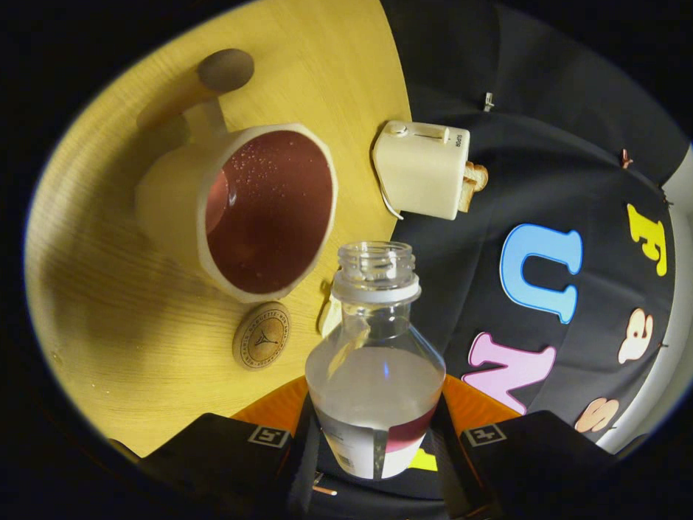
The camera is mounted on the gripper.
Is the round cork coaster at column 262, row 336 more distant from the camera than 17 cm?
Yep
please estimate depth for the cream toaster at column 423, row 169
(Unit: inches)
13.4 in
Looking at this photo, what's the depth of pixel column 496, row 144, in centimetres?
64.6 cm
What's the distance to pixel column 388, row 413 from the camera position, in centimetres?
7.6 cm
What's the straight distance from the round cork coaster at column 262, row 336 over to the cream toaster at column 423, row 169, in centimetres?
34.5 cm
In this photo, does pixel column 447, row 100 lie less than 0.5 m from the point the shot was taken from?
Nope
